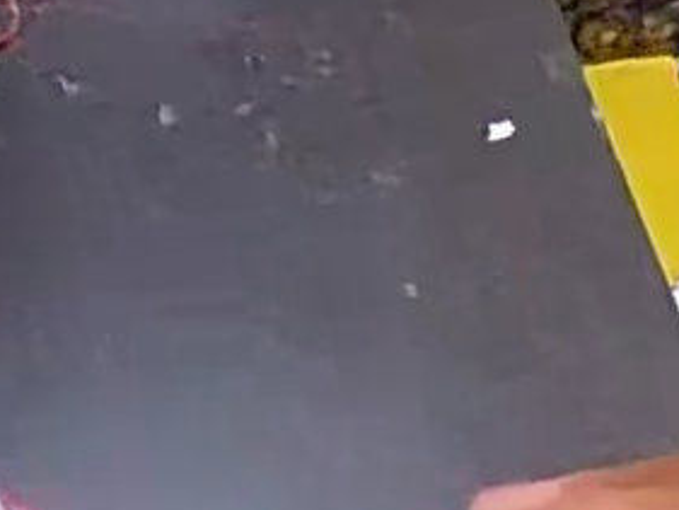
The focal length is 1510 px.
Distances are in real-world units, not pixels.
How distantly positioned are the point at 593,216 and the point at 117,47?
8.04 inches

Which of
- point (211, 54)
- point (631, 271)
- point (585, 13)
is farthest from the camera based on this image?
point (585, 13)

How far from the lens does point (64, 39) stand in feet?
2.005

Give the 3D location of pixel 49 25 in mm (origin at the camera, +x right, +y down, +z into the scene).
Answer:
(-118, -94, 617)

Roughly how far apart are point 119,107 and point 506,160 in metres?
0.153

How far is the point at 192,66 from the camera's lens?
0.604m

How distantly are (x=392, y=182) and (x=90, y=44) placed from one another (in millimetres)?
140

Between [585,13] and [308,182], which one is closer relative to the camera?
[308,182]

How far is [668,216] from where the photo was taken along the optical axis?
1416mm

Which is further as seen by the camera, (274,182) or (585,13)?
(585,13)

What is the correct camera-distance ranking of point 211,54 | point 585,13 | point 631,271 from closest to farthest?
point 631,271, point 211,54, point 585,13

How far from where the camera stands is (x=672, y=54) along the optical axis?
58.57 inches

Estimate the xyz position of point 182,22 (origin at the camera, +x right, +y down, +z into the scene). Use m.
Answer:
(-0.065, -0.095, 0.620)

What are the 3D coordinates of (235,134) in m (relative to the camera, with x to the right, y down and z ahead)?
(-0.040, -0.047, 0.588)

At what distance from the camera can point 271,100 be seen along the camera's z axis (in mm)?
591

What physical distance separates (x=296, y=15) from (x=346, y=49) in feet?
0.094

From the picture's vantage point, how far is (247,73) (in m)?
0.599

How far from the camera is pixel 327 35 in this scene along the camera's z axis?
60.7cm

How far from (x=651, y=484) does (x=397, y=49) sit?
0.727 feet

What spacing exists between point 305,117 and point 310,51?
0.033m

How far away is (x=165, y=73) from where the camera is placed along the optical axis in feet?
1.976

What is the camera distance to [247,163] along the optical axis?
23.15 inches
